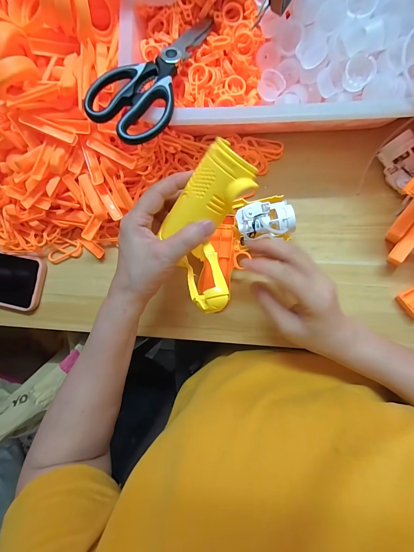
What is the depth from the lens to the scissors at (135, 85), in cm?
28.6
